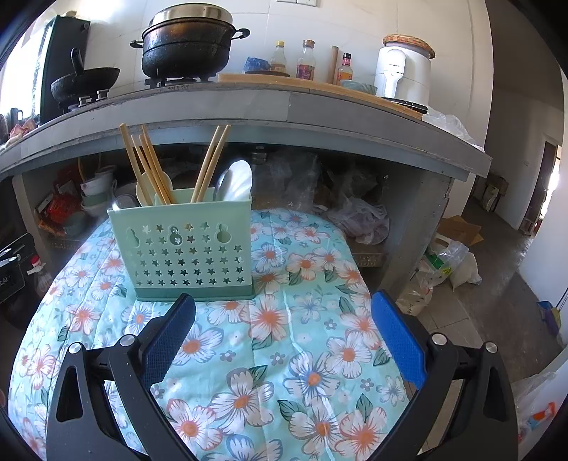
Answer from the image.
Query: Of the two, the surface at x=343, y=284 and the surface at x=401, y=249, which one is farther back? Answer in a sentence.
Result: The more distant is the surface at x=401, y=249.
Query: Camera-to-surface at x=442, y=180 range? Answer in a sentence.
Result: I'd say 481 millimeters.
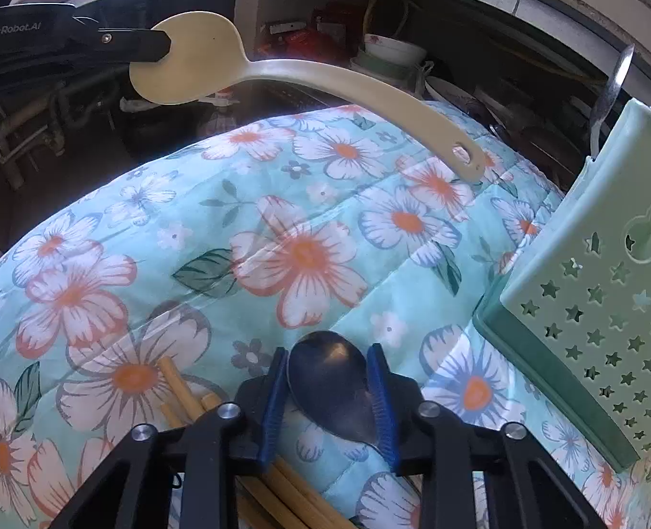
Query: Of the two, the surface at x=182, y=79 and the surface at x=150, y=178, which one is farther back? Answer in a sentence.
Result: The more distant is the surface at x=150, y=178.
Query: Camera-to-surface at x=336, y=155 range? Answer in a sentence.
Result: I'd say 200 millimeters.
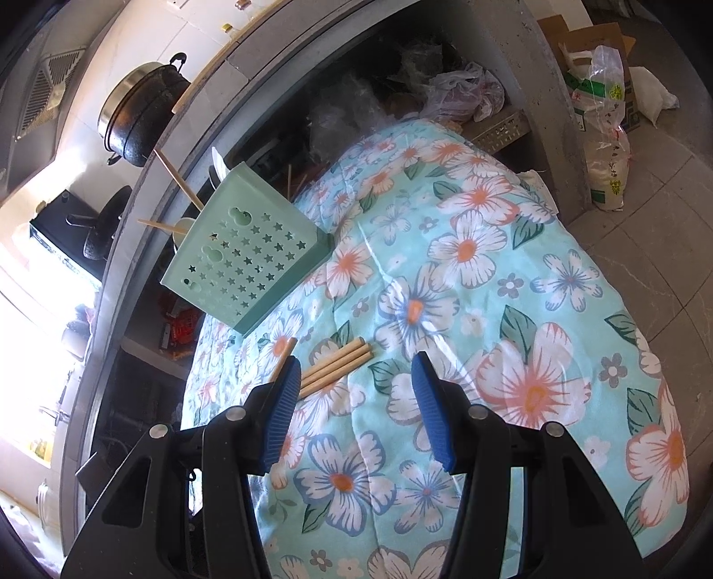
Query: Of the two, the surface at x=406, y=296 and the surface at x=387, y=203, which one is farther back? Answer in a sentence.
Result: The more distant is the surface at x=387, y=203.
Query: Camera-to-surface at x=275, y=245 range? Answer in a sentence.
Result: I'd say 290 millimeters.
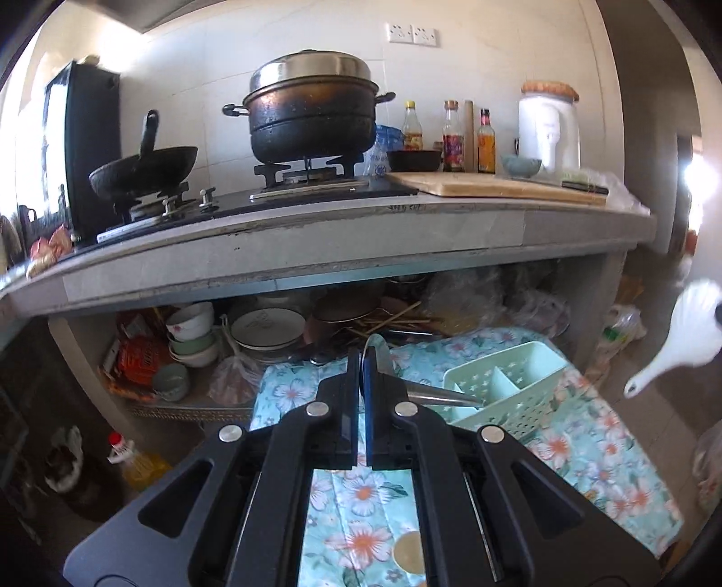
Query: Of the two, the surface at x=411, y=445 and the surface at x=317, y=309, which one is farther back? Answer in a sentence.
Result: The more distant is the surface at x=317, y=309.
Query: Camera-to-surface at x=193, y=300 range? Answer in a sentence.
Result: I'd say 386 millimeters.
